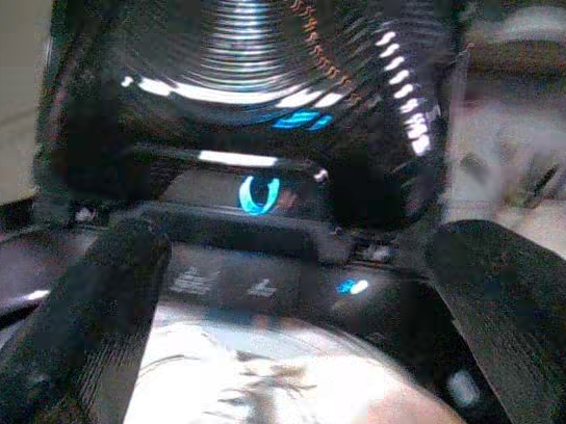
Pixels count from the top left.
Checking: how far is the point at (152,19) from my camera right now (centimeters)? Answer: 50.1
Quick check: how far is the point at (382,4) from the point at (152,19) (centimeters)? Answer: 27.0
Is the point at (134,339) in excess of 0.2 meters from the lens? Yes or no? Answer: No.
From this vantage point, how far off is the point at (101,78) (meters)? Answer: 0.496
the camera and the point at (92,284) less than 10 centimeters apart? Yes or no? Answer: Yes.
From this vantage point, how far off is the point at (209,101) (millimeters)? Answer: 497
